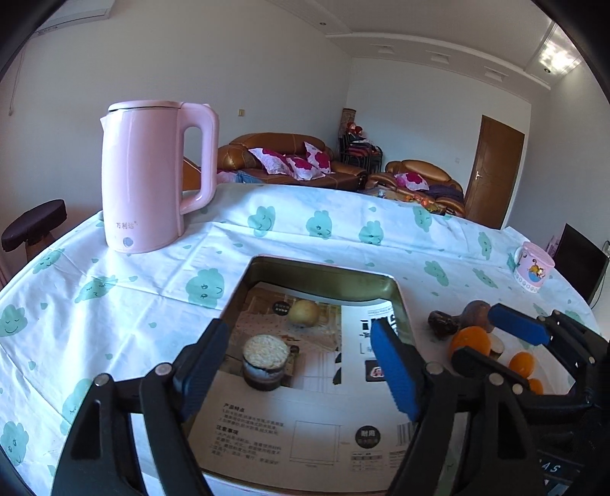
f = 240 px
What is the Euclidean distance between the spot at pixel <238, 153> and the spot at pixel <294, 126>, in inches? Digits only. 53.2
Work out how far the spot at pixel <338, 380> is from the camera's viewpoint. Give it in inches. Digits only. 6.6
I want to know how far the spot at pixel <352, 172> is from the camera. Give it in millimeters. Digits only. 3189
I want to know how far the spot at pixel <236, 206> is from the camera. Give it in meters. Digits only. 0.380
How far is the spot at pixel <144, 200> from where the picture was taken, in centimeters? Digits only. 26.1
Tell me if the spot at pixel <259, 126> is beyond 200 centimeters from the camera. Yes
